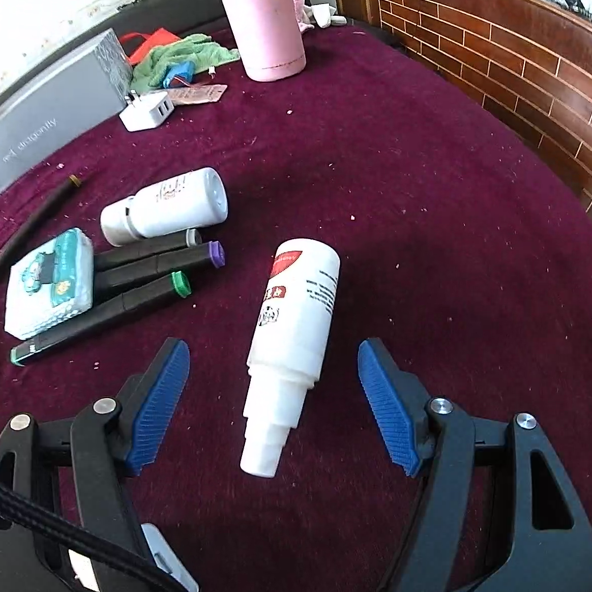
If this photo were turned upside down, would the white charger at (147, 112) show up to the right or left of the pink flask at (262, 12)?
right
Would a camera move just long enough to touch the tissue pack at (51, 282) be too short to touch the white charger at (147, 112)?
yes
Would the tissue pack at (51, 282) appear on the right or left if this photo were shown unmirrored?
left
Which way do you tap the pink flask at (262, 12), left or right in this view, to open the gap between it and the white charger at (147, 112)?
right
